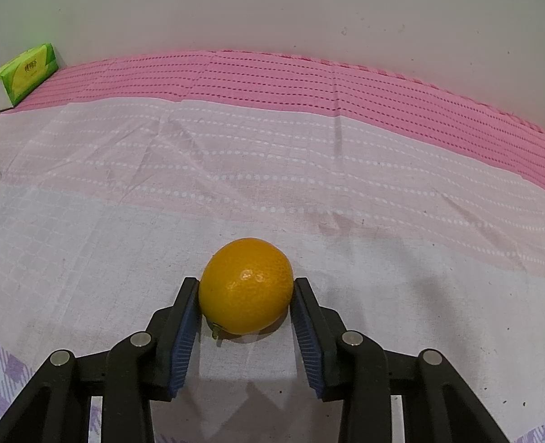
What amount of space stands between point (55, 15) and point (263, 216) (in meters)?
0.48

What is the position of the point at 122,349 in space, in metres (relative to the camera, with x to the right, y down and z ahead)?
(-0.043, 0.038, 0.067)

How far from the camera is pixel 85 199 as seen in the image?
15.3cm

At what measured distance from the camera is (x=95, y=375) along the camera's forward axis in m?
0.06

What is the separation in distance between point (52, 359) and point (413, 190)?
0.700 ft

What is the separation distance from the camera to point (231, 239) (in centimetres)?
14.4

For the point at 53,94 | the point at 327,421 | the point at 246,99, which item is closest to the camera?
the point at 327,421

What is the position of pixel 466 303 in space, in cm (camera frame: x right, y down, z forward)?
(11.1, 4.6, 12.5)

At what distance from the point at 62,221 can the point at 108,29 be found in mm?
342

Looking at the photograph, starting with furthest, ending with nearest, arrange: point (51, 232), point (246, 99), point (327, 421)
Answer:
point (246, 99) > point (51, 232) > point (327, 421)

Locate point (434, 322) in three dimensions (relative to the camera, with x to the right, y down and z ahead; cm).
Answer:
(8.4, 5.1, 11.9)

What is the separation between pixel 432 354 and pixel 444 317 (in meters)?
0.07

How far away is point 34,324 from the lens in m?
0.10

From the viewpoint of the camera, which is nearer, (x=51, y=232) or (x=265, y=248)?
(x=265, y=248)

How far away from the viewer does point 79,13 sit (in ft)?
0.84

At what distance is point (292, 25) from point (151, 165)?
261 millimetres

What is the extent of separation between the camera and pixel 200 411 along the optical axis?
0.09 metres

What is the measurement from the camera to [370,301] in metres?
0.13

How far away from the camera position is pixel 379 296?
0.13m

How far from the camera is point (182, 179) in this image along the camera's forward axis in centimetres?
16.9

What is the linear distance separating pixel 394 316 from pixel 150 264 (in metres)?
0.12

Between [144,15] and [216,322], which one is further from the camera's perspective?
[144,15]

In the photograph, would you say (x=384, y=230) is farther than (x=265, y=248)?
Yes
